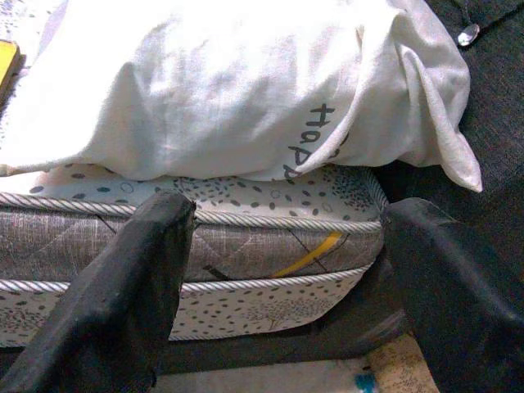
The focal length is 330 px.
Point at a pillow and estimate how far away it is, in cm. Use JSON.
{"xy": [246, 90], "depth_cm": 22.9}
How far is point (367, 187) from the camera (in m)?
0.36
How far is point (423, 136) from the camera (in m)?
0.26
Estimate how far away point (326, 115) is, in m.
0.25
